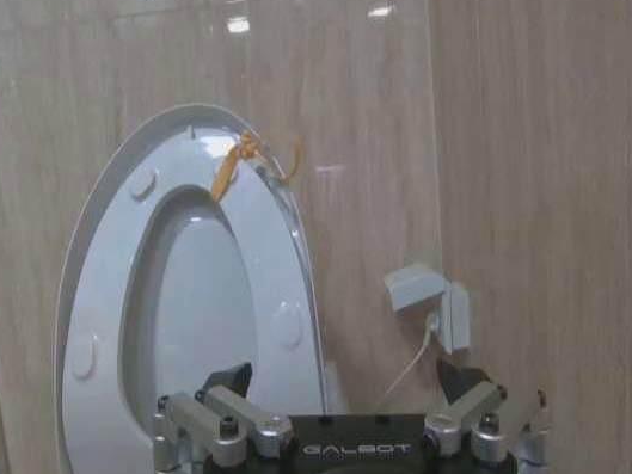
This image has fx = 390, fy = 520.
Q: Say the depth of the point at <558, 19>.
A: The camera is 43.2 centimetres from the point at <558, 19>.
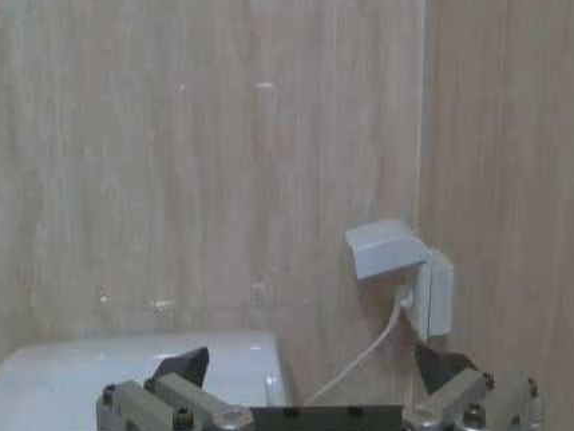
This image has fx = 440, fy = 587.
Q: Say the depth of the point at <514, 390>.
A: The camera is 15.2 centimetres from the point at <514, 390>.
